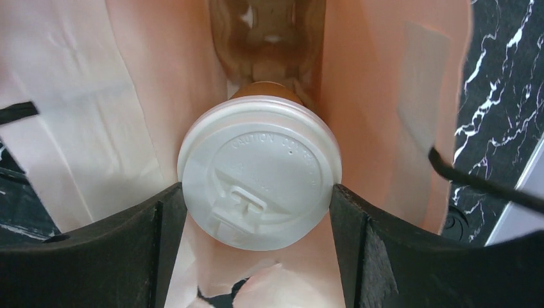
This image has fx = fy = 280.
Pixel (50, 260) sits 5.4cm from the camera.
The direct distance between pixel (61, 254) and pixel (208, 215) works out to 8.8cm.
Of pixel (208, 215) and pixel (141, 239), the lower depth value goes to pixel (141, 239).
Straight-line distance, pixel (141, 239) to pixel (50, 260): 3.9cm.
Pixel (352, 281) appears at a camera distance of 10.9cm.
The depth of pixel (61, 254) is 5.8cm.
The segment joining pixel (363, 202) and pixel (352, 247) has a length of 1.8cm.
